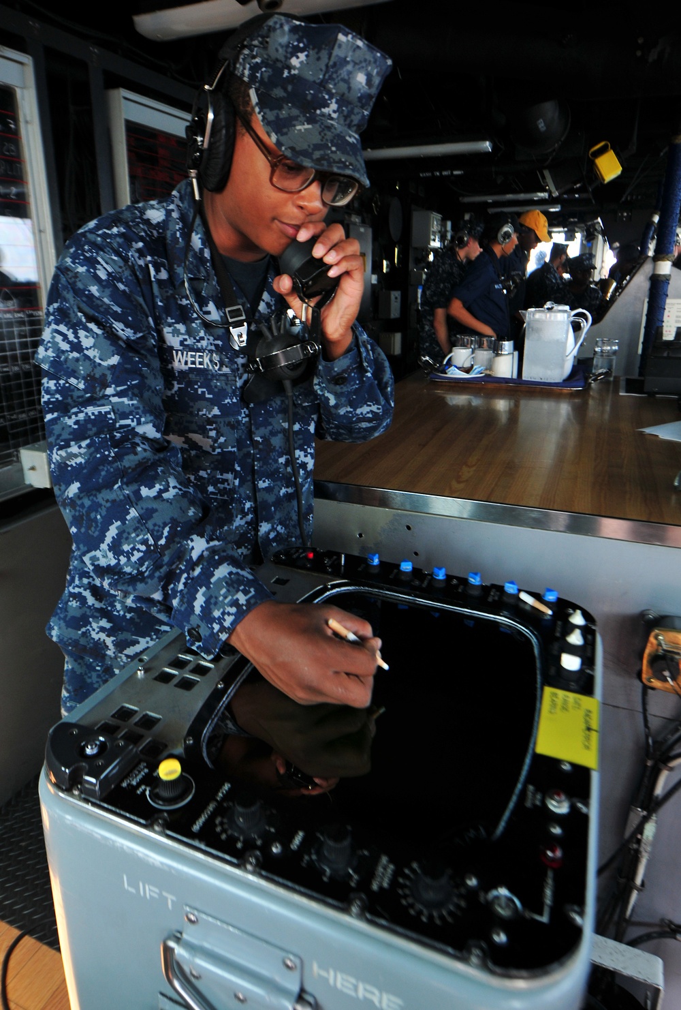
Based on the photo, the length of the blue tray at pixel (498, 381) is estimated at 48.7 cm.
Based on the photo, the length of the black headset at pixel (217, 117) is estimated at 22.2 cm.
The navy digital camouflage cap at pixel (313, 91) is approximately 16.1 cm in width.
